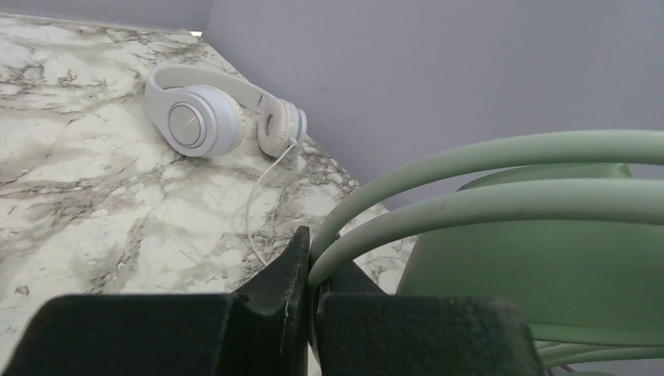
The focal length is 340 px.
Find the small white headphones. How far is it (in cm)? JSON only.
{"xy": [196, 115], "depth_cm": 34.5}
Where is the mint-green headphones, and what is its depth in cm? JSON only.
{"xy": [543, 238], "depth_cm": 8.4}
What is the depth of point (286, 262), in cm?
10.0
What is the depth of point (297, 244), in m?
0.120
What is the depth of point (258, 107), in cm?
53.4
